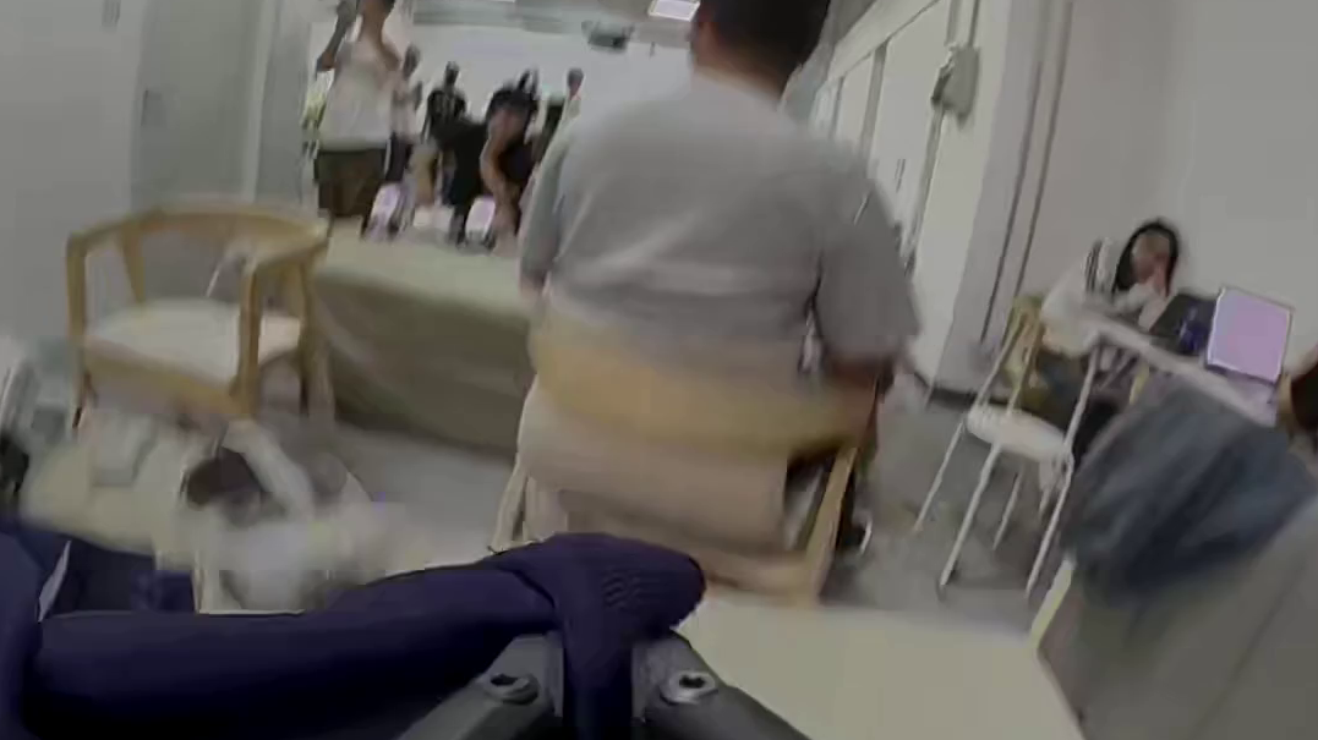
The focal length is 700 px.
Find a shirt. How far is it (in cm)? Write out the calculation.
Location: (703, 220)
Endpoints: (704, 352), (756, 88)
Size in pixels = √((756 − 704)² + (352 − 88)²) = 269 px
Physical size ≈ 37.3 cm
Distance = focal length × physical size ÷ size in pixels = 700 × 37.3 ÷ 269 = 97.1 cm
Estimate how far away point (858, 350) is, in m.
0.91
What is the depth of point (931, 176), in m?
3.70
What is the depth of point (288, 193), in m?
3.63
